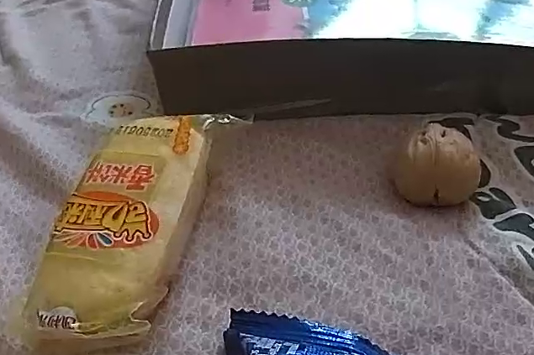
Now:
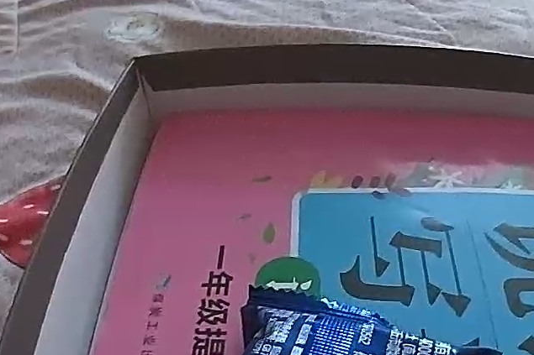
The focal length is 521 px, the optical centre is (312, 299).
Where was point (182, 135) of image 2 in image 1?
out of view
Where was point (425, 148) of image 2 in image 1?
out of view
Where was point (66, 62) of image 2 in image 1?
out of view
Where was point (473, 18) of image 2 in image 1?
out of view
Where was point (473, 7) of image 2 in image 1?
out of view
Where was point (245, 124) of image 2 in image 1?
out of view
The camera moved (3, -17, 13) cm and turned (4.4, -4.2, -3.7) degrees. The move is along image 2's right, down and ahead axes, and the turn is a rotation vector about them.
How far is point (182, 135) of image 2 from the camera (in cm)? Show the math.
Match in image 1: out of view, so can't triangulate
Depth by eye ≈ 19.8 cm
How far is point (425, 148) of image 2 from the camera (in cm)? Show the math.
Match in image 1: out of view, so can't triangulate
Depth by eye ≈ 19.4 cm
